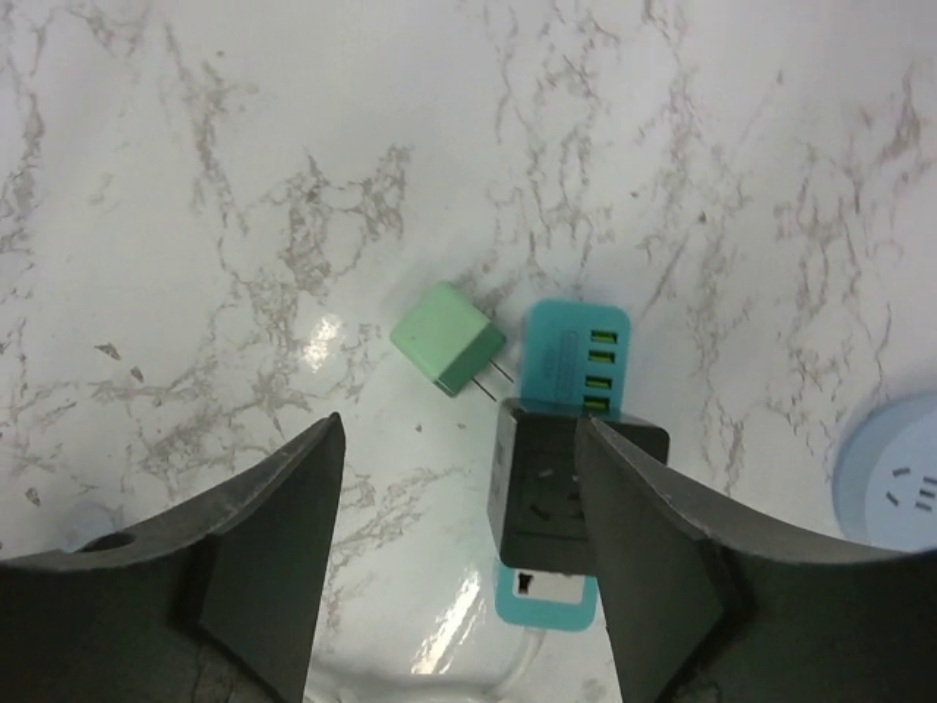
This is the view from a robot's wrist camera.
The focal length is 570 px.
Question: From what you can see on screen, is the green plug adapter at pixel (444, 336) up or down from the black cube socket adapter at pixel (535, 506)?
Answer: Up.

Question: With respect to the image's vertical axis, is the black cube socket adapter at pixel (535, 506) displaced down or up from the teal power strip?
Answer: Down.

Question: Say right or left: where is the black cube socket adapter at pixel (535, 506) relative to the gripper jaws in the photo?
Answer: Right.

